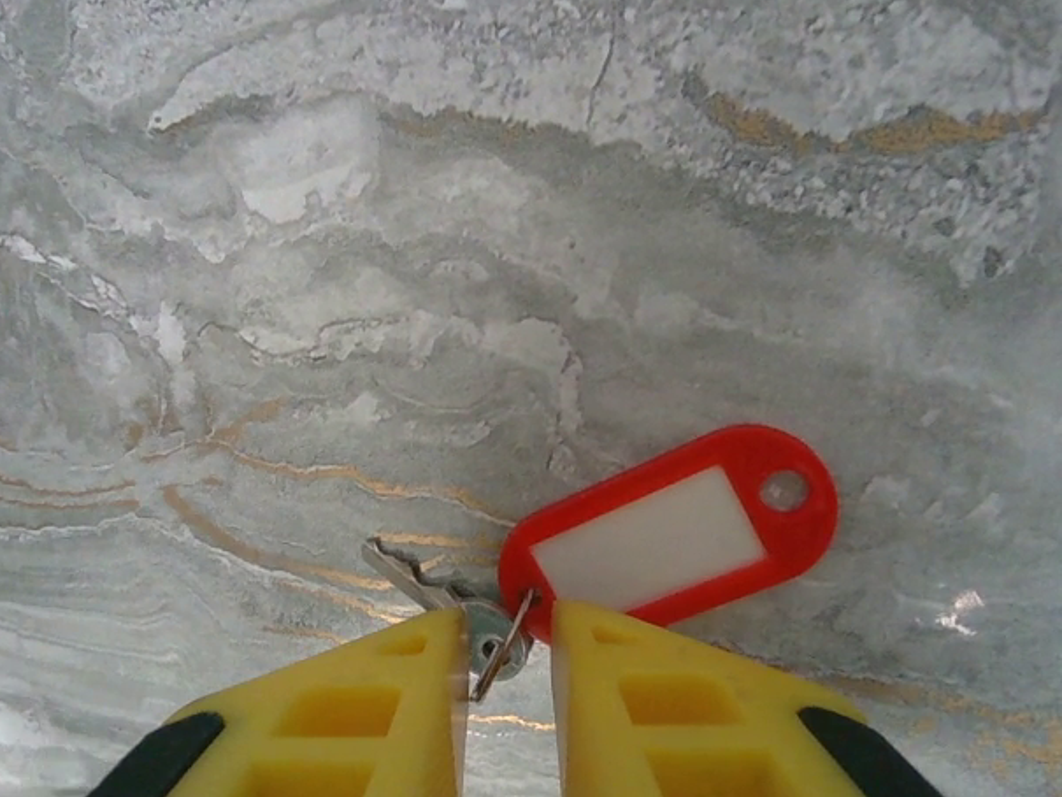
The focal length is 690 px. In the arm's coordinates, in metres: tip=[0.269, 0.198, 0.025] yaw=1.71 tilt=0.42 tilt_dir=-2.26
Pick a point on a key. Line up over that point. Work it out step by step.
Key: at (406, 573)
Where the gripper would land: (527, 609)
Offset right in the picture ≈ -0.020 m
Offset up in the picture ≈ 0.003 m
Picture right, in the arm's axes = (cos(yaw), sin(yaw)) = (cos(1.71), sin(1.71)) = (-0.139, 0.990)
Picture up, in the arm's axes = (-sin(yaw), cos(yaw)) = (-0.990, -0.139)
Move = offset right · picture right + offset up · picture up = -0.020 · (-0.139, 0.990) + 0.003 · (-0.990, -0.139) = (0.000, -0.020) m
Target = tip + move = (0.269, 0.198) + (0.000, -0.020) = (0.269, 0.178) m
Length of the move = √(0.000² + (-0.020)²) = 0.02000 m
Lined up to begin with (within 0.02 m)? 0.02000 ≥ 0.02, so no
